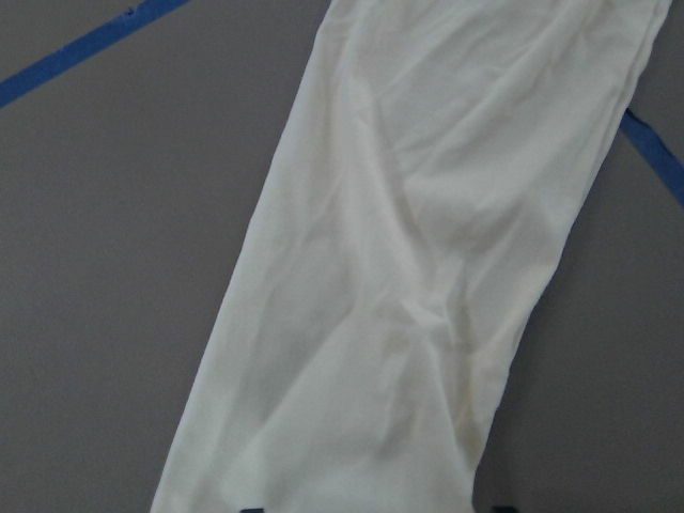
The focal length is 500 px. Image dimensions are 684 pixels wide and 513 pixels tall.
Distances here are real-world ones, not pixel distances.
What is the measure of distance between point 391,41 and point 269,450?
0.153 metres

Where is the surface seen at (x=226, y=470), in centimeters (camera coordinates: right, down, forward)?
(-3.8, 6.9, 16.2)

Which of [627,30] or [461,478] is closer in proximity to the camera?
[461,478]

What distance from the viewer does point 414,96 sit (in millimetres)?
184

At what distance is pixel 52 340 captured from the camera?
17.5 cm

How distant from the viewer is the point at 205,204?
182mm

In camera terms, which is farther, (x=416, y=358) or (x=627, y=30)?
(x=627, y=30)

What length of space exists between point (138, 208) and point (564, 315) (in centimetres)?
15.6

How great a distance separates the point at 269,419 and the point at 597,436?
108mm

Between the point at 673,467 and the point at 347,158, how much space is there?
149mm

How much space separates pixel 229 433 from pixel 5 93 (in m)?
0.156

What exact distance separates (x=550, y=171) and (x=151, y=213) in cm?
14.5

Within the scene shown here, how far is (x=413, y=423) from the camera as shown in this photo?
162 millimetres

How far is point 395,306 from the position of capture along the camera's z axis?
0.169 metres

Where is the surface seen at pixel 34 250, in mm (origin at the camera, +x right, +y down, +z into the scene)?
(-112, -3, 181)

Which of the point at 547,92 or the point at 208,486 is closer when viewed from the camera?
the point at 208,486

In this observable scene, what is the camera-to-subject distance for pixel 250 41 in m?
0.193

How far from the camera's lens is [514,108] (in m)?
0.182

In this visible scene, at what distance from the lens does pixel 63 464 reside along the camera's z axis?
0.550 ft

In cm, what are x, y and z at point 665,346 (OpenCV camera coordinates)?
(10.9, 2.9, 16.7)

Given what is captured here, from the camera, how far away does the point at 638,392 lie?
0.165 m
